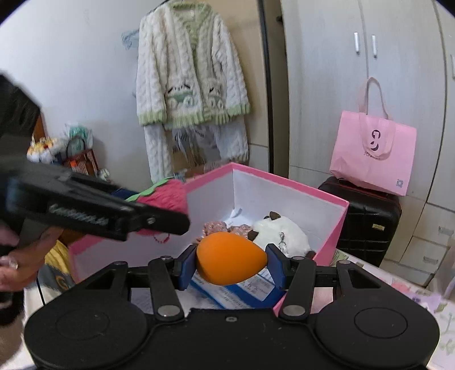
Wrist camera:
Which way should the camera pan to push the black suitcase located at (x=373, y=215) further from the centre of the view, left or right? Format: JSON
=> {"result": "left"}
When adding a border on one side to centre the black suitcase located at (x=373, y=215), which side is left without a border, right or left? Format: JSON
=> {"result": "left"}
